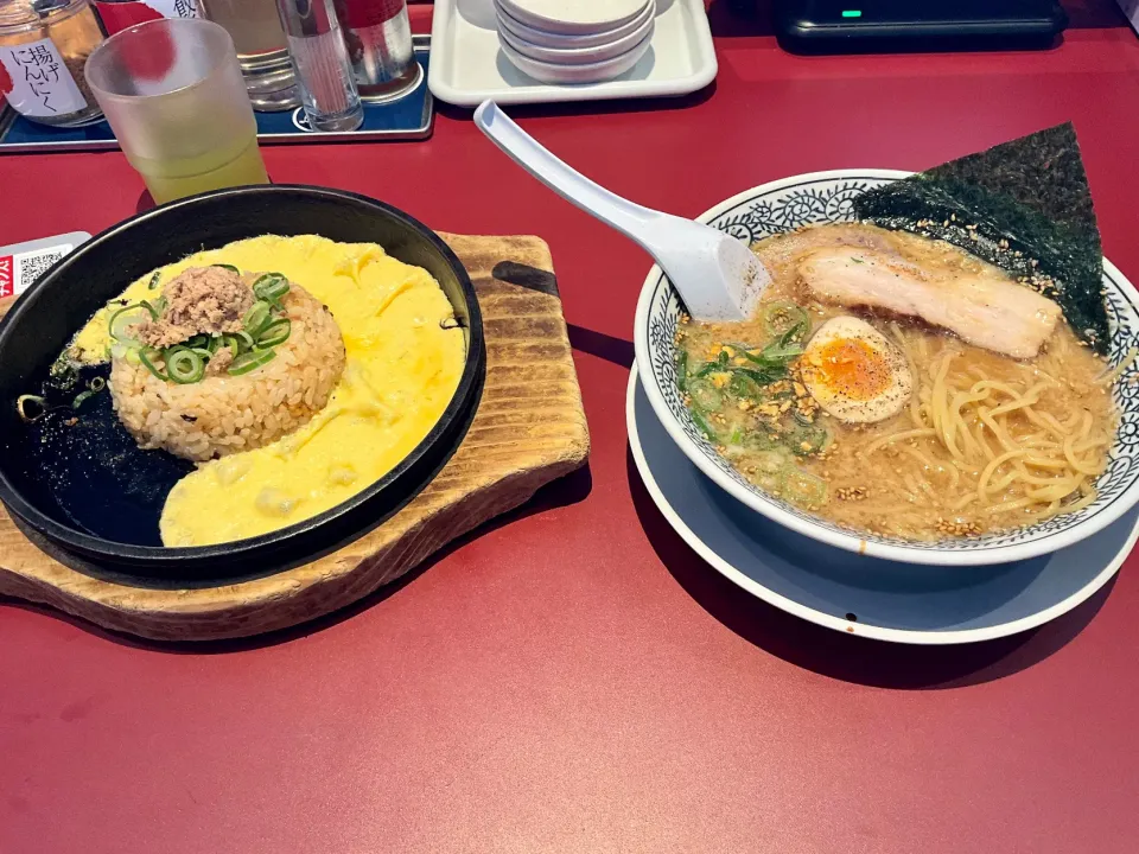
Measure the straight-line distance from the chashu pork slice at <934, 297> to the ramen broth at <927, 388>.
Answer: Around 5.0 centimetres
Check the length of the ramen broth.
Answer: Around 16.8 centimetres
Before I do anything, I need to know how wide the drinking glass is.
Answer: Around 7.0 centimetres
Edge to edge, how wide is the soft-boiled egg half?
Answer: Around 4.5 centimetres
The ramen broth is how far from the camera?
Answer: Around 41.8 centimetres
